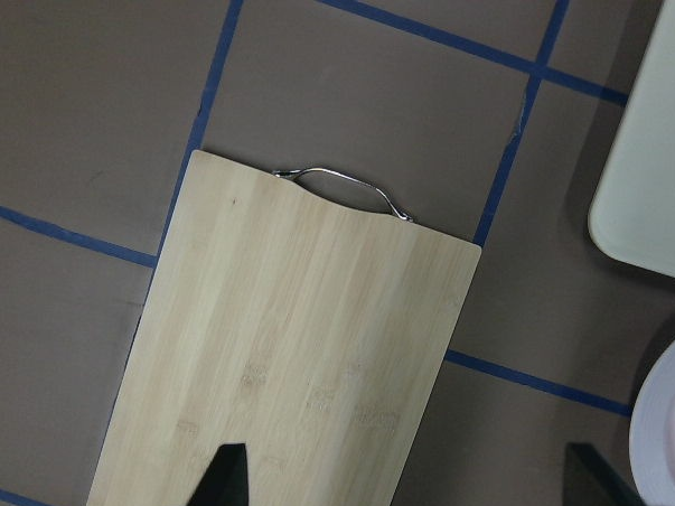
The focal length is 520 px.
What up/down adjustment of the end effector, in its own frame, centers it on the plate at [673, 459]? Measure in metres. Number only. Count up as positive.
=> -0.12
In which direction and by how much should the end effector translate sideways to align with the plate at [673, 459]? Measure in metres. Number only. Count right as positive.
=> +0.24
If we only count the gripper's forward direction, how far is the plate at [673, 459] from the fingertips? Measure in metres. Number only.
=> 0.25
